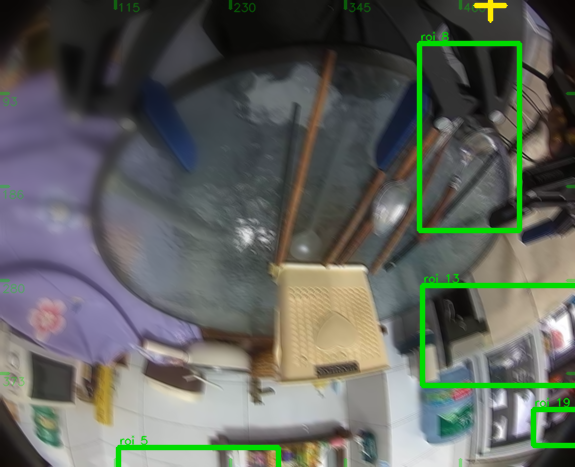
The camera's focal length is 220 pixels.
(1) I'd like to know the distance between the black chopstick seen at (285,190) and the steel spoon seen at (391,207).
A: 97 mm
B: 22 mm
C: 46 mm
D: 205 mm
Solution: A
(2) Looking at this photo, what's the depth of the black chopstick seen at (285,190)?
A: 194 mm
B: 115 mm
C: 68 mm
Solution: A
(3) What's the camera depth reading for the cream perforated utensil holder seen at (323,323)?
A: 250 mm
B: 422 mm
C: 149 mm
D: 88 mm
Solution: A
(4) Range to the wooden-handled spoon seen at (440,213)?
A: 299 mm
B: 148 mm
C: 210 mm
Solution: C
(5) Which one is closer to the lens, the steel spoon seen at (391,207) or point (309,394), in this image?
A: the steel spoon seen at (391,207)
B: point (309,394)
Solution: A
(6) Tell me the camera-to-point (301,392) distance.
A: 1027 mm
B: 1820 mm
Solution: A
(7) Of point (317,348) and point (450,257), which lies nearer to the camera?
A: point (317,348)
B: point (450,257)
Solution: A
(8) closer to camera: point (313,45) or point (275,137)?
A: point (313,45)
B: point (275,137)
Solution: A
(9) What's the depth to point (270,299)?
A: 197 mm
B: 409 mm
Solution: B
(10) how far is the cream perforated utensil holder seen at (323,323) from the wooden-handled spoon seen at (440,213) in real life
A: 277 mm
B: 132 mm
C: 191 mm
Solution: C
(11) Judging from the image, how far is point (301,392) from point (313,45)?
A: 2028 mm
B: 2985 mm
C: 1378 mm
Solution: C
